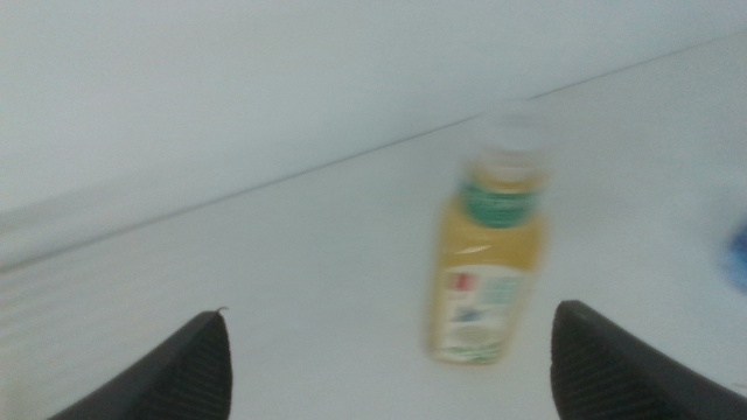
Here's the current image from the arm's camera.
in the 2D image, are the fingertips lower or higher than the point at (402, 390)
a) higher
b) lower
a
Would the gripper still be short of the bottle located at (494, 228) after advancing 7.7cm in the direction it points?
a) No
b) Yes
b
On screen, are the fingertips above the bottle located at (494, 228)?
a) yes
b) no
b
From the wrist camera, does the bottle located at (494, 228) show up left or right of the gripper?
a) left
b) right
b
